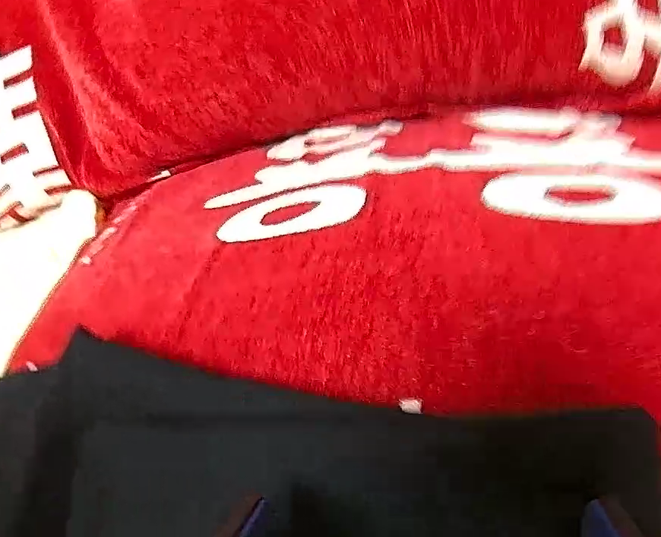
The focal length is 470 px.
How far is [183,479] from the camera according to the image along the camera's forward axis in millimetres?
184

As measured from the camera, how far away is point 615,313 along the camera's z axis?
7.77 inches

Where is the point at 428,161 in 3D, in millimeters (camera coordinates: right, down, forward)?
(74, -87, 361)

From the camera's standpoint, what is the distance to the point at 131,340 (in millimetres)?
324

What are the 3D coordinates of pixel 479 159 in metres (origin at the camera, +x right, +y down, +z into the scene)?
(0.111, -0.089, 0.347)

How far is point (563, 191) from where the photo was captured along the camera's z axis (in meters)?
0.286

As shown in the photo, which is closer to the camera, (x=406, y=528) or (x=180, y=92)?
(x=406, y=528)

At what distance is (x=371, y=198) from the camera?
0.342m

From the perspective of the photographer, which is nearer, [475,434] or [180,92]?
[475,434]

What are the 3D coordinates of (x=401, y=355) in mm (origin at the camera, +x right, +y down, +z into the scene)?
(34, 42, 220)

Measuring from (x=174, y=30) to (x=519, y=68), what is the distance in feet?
1.066

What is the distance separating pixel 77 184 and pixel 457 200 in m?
0.527

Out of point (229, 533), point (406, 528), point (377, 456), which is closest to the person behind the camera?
point (229, 533)

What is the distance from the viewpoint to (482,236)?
27.2cm

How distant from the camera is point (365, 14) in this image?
1.157ft

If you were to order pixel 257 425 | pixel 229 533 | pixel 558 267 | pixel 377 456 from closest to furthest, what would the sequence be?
pixel 229 533 < pixel 377 456 < pixel 257 425 < pixel 558 267

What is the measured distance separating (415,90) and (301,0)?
0.131 m

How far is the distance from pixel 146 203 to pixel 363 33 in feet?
0.983

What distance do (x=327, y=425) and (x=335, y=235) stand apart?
0.542 ft

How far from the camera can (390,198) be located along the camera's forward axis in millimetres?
336

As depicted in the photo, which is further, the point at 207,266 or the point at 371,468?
the point at 207,266

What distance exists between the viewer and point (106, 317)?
1.203 feet

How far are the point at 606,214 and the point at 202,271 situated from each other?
28.5 centimetres
